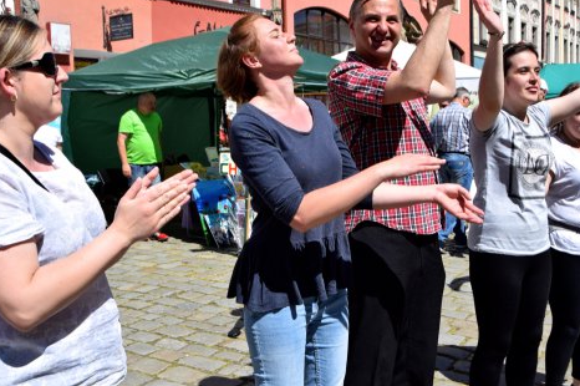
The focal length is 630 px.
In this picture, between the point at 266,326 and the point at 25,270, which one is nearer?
the point at 25,270

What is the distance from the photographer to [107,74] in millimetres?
9157

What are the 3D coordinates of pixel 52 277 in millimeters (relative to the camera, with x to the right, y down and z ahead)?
(-519, 184, 1409)

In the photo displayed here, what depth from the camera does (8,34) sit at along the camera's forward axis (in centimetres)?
154

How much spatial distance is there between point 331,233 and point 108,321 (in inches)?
31.5

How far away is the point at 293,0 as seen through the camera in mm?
19027

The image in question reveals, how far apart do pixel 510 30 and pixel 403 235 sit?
36.2 metres

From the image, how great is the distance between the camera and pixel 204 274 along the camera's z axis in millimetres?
6848

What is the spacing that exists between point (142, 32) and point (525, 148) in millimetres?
13554

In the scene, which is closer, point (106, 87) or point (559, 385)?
point (559, 385)

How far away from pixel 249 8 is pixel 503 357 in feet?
53.1

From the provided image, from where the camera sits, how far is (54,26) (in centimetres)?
1301

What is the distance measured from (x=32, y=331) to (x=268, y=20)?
123 cm

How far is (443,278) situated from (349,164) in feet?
2.37

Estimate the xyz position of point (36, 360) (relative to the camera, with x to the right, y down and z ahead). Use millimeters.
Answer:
(-595, 393, 1517)

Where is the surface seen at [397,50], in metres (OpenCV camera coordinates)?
(1.34, -1.77, 7.79)

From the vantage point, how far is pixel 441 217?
100 inches

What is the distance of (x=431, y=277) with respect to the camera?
98.8 inches

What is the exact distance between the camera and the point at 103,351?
166 centimetres

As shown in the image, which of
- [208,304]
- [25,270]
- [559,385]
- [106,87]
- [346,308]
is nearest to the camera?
[25,270]

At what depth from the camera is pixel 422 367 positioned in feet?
8.51

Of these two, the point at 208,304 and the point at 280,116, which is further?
the point at 208,304

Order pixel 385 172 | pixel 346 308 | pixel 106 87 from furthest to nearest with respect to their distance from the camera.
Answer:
1. pixel 106 87
2. pixel 346 308
3. pixel 385 172
